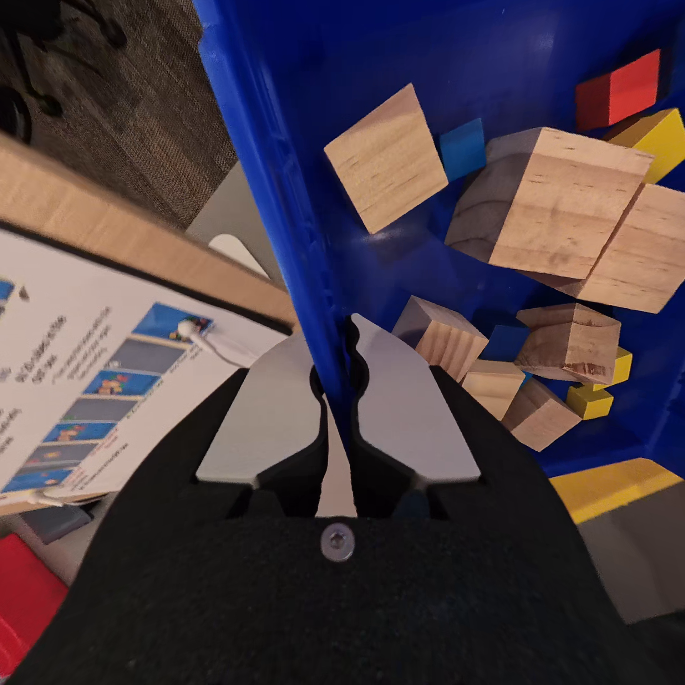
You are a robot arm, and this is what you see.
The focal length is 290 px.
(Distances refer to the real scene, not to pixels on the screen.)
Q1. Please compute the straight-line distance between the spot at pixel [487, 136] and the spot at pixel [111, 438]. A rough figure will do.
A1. 34 centimeters

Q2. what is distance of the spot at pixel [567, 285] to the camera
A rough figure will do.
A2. 14 centimeters

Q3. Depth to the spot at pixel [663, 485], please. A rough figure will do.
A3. 27 centimeters

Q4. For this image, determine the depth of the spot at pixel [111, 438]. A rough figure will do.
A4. 24 centimeters

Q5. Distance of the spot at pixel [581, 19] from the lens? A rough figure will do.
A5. 12 centimeters

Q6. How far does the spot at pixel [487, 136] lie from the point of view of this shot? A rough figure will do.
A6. 14 centimeters

